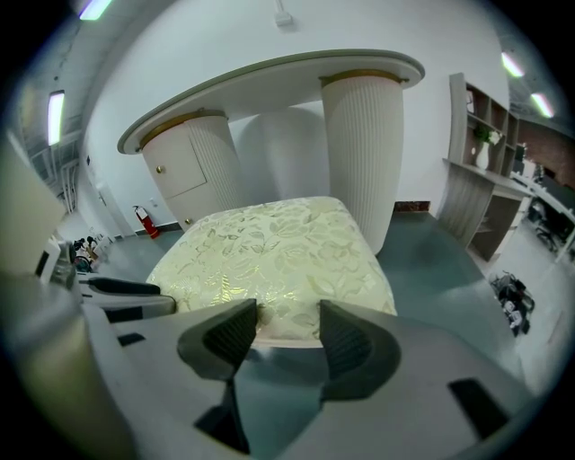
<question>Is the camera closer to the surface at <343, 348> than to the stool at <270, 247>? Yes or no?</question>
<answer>yes</answer>
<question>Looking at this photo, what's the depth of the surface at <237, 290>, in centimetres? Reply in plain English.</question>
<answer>The z-distance from the camera to the surface at <237, 290> is 10.8 centimetres.</answer>
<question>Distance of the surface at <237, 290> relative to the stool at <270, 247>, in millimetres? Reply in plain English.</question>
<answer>The surface at <237, 290> lies at a distance from the stool at <270, 247> of about 50 millimetres.</answer>
